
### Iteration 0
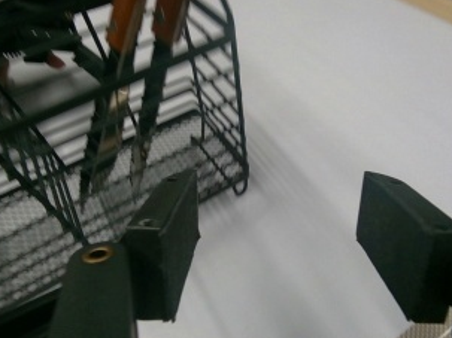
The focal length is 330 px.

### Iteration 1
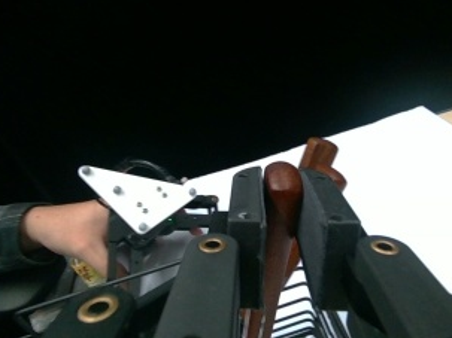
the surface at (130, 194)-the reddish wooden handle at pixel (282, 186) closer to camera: The reddish wooden handle at pixel (282, 186).
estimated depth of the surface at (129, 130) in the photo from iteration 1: 42.8 in.
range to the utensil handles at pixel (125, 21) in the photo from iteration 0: 6.3 in.
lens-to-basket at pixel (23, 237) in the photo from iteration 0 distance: 9.1 in.
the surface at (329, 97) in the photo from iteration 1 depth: 43.7 in.
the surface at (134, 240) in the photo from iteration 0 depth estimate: 2.8 in.
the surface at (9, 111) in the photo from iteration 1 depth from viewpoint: 40.0 in.
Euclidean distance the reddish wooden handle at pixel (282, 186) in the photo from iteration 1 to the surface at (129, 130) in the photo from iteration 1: 41.5 in.
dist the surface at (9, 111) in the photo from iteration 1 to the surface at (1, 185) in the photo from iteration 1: 11.5 in.
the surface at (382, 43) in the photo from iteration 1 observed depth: 40.5 in.
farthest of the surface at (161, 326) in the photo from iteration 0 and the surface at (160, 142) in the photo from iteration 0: The surface at (160, 142) in the photo from iteration 0.
